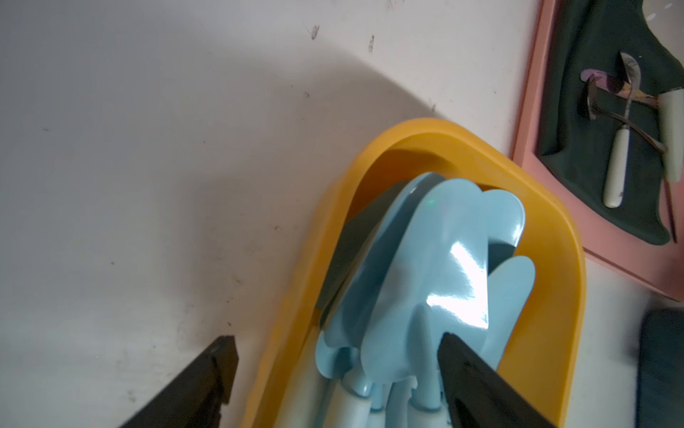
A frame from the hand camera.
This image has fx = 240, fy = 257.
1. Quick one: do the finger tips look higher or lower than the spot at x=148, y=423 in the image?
higher
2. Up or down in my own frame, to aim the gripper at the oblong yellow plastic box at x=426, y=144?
up
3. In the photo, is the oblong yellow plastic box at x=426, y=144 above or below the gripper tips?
above
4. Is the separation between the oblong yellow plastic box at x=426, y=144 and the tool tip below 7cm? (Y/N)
N
